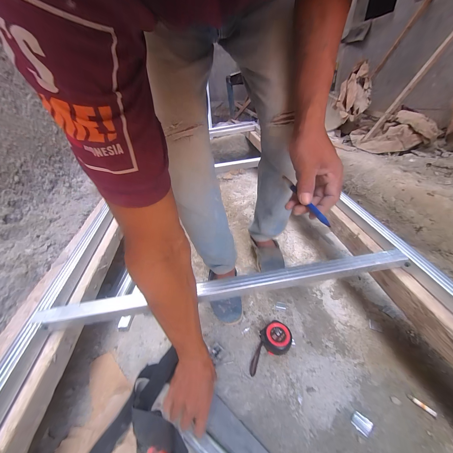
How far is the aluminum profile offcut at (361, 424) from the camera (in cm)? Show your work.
Opposite edges: (352, 414), (371, 431)
Real size ~ 5.0 cm
Size in pixels = sqrt((371 - 352)**2 + (431 - 414)**2) = 25 px
Focal length ~ 190 px
Depth = focal length * real size / size in pixels = 190 * 5.0 / 25 = 38.0 cm
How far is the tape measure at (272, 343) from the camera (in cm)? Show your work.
Opposite edges: (249, 366), (292, 336)
Real size ~ 13.1 cm
Size in pixels = sqrt((292 - 249)**2 + (366 - 336)**2) = 52 px
Depth = focal length * real size / size in pixels = 190 * 13.1 / 52 = 47.9 cm
